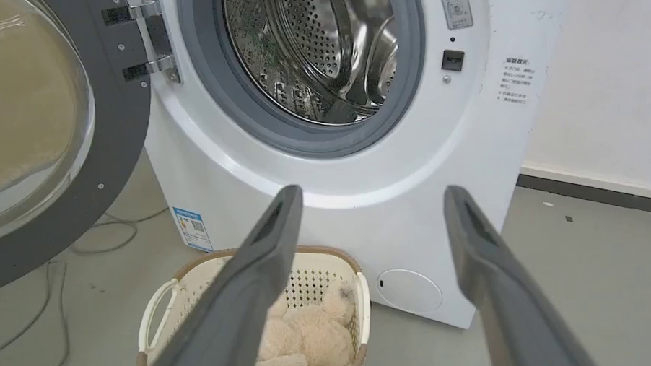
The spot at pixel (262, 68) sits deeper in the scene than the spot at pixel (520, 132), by 0.438 m.
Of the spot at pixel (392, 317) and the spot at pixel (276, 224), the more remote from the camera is the spot at pixel (392, 317).
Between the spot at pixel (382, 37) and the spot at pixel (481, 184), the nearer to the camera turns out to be the spot at pixel (481, 184).
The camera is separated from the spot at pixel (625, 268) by 0.723 m.
